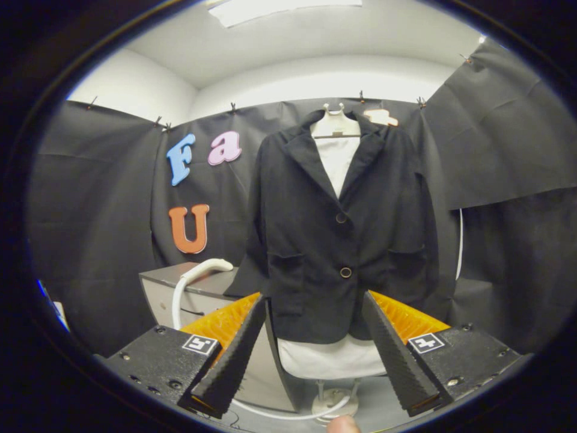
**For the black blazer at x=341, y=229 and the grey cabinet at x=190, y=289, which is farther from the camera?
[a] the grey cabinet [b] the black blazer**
a

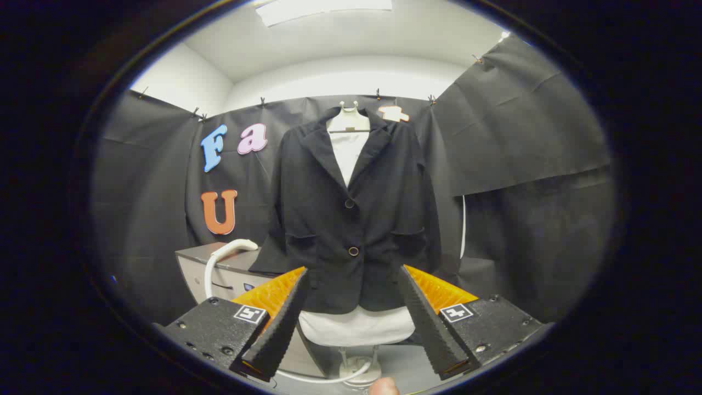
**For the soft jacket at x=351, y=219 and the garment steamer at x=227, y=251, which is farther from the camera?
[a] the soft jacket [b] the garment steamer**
b

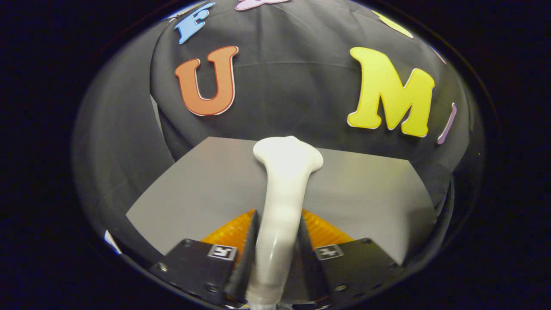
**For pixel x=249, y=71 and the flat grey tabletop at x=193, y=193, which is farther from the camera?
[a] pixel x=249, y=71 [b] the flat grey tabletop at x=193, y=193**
a

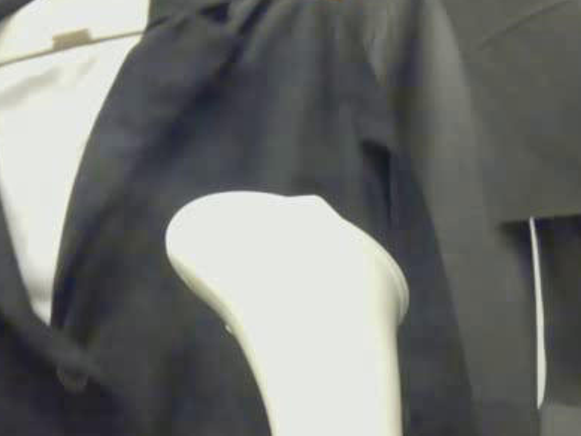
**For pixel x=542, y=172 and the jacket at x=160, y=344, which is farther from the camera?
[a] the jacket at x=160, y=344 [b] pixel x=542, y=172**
b

